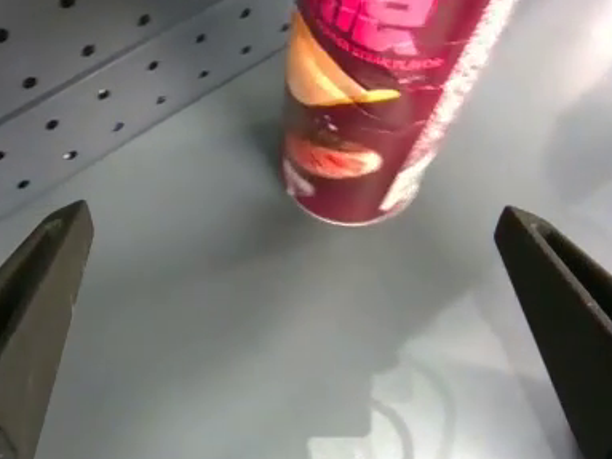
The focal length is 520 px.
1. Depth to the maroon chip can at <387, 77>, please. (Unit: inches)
approx. 5.8 inches
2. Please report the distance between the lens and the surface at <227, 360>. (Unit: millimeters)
approx. 218 millimeters
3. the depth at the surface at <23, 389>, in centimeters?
approx. 8.7 centimeters
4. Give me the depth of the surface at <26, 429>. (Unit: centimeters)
approx. 8.8 centimeters
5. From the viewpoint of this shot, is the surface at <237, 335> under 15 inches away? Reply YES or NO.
YES
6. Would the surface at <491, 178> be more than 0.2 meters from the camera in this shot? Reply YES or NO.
YES
